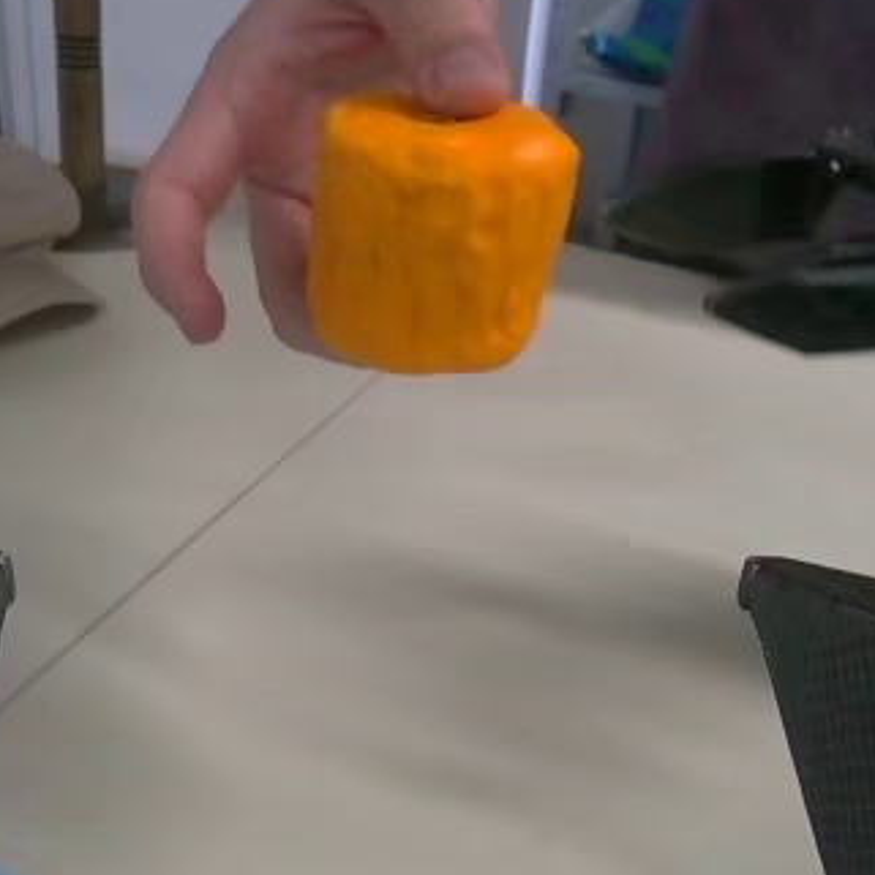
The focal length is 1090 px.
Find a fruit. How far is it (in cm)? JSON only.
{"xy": [440, 230], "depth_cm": 22.2}
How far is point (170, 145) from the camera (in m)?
0.275
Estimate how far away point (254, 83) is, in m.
0.277
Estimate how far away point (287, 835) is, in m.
0.292
